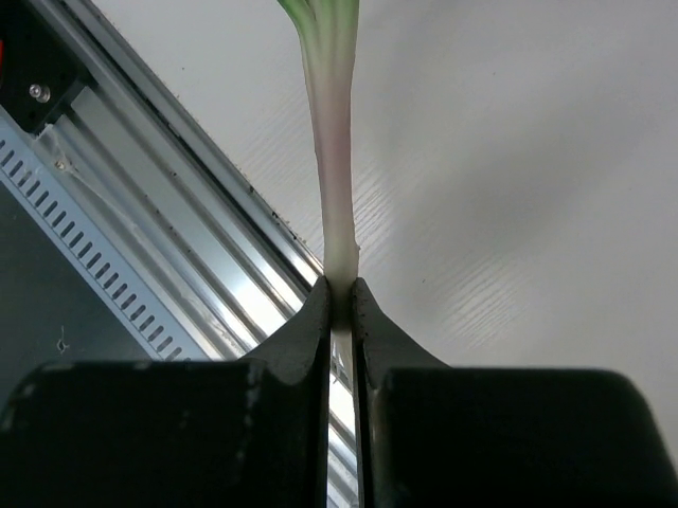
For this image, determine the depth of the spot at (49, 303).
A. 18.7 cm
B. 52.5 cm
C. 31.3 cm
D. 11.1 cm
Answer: C. 31.3 cm
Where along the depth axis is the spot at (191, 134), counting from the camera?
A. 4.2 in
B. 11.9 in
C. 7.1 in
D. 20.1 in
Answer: B. 11.9 in
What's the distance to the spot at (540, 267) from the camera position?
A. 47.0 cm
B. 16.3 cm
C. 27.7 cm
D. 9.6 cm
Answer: C. 27.7 cm
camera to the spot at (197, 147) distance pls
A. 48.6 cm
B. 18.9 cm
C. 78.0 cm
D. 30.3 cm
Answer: D. 30.3 cm
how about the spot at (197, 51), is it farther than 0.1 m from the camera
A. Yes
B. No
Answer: A. Yes
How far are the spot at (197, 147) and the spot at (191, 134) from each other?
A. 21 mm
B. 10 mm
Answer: B. 10 mm
